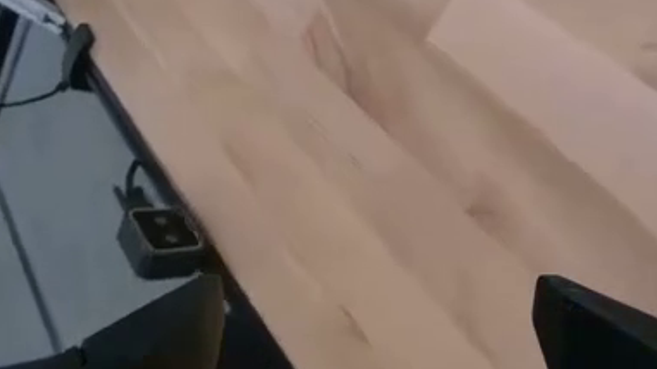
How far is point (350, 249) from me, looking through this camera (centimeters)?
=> 32.1 centimeters.
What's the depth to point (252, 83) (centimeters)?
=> 38.3 centimeters.
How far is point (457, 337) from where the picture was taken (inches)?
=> 10.8 inches.
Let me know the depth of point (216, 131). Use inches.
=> 16.0 inches.
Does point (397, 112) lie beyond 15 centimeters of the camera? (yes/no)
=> Yes.
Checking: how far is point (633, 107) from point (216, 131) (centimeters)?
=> 27.2 centimeters.
